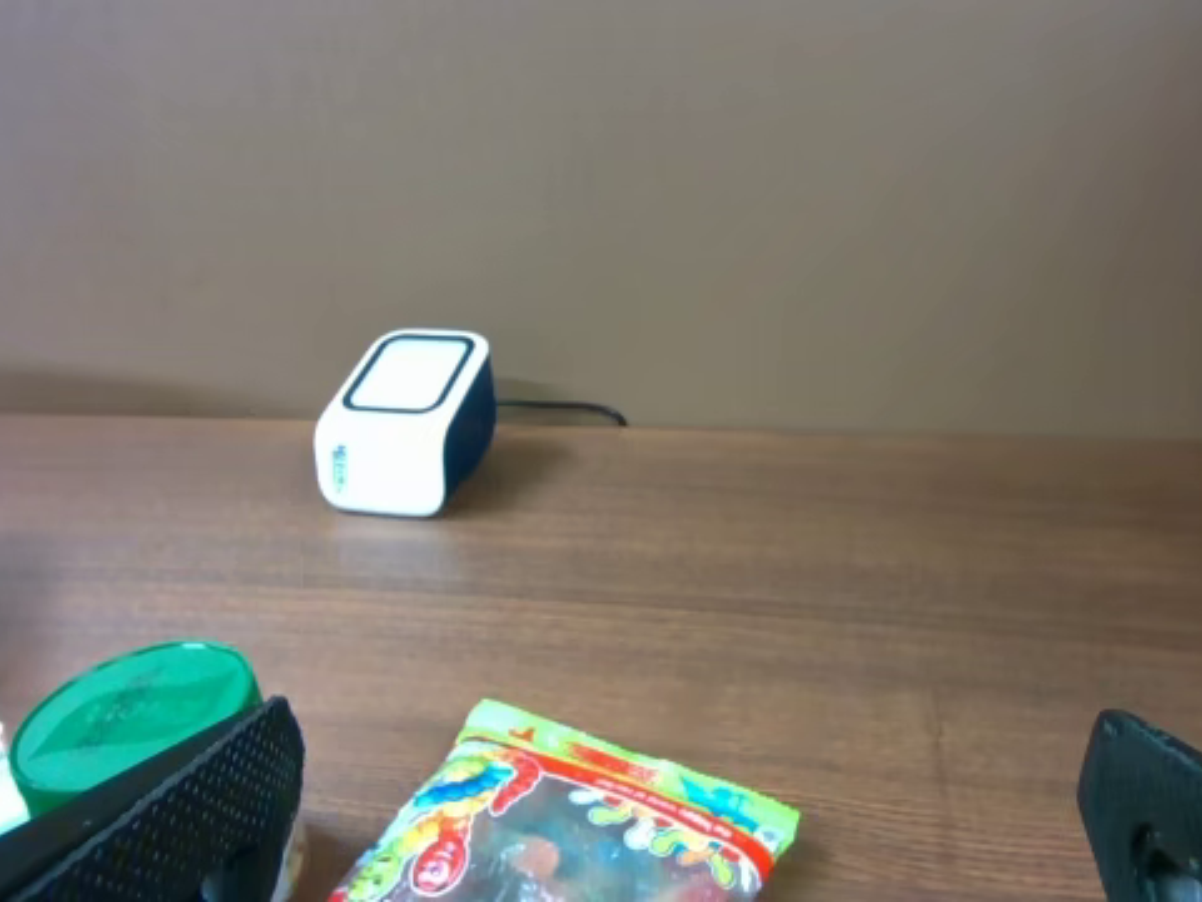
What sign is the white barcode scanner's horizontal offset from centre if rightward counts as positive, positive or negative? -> negative
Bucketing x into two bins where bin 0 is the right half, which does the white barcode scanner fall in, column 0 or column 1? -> column 1
